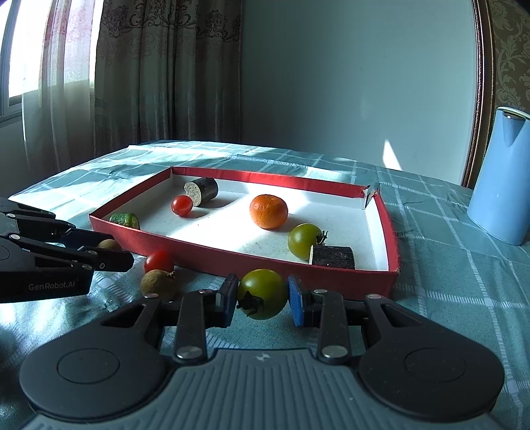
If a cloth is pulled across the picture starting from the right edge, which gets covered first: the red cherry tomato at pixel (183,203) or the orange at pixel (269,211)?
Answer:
the orange
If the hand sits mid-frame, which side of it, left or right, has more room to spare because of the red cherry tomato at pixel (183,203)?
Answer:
right
